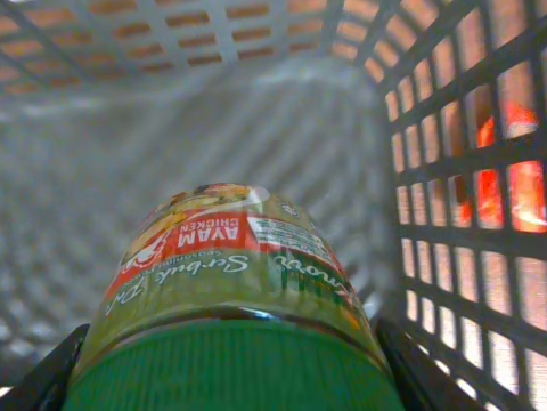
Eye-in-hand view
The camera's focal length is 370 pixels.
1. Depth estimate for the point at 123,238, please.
The depth of the point at 123,238 is 289 mm.
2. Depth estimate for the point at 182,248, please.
The depth of the point at 182,248 is 80 mm.
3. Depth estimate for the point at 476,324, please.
The depth of the point at 476,324 is 181 mm.
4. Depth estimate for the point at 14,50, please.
The depth of the point at 14,50 is 221 mm.
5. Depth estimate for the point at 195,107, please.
The depth of the point at 195,107 is 287 mm.
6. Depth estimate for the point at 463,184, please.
The depth of the point at 463,184 is 183 mm.
